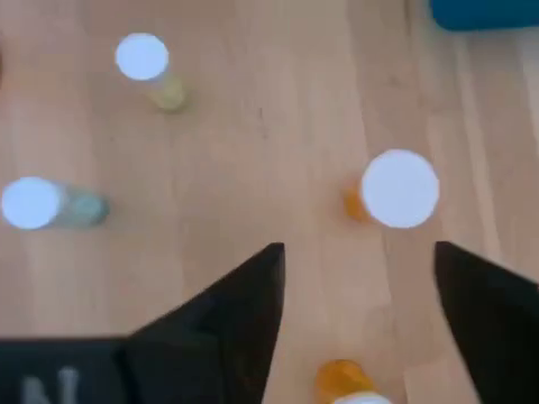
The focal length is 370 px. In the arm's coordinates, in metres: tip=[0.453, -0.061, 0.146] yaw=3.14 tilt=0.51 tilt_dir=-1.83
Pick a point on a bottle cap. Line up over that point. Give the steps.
Bottle cap: at (32, 196)
Going straight down, the gripper lands at: (309, 255)
Offset right in the image ≈ -0.144 m
Offset up in the image ≈ 0.029 m
Image right, in the arm's axes = (cos(yaw), sin(yaw)) = (cos(3.14), sin(3.14)) = (-1.000, 0.002)
Image up, in the arm's axes = (-sin(yaw), cos(yaw)) = (-0.002, -1.000)
Move = offset right · image right + offset up · image up = -0.144 · (-1.000, 0.002) + 0.029 · (-0.002, -1.000) = (0.144, -0.029) m
Goal = tip + move = (0.453, -0.061) + (0.144, -0.029) = (0.597, -0.090) m
Length of the move = √(0.144² + (-0.029)²) = 0.147 m
Lined up to begin with (within 0.02 m)? 0.147 ≥ 0.02, so no
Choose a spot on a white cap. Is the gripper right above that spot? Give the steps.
White cap: at (399, 183)
Going straight down, the gripper lands at: (309, 255)
Offset right in the image ≈ 0.042 m
Offset up in the image ≈ 0.040 m
Image right, in the arm's axes = (cos(yaw), sin(yaw)) = (cos(3.14), sin(3.14)) = (-1.000, 0.002)
Image up, in the arm's axes = (-sin(yaw), cos(yaw)) = (-0.002, -1.000)
Move = offset right · image right + offset up · image up = 0.042 · (-1.000, 0.002) + 0.040 · (-0.002, -1.000) = (-0.042, -0.040) m
Goal = tip + move = (0.453, -0.061) + (-0.042, -0.040) = (0.411, -0.101) m
Length of the move = √((-0.042)² + (-0.040)²) = 0.058 m
Lined up (within 0.02 m)? 0.058 ≥ 0.02, so no
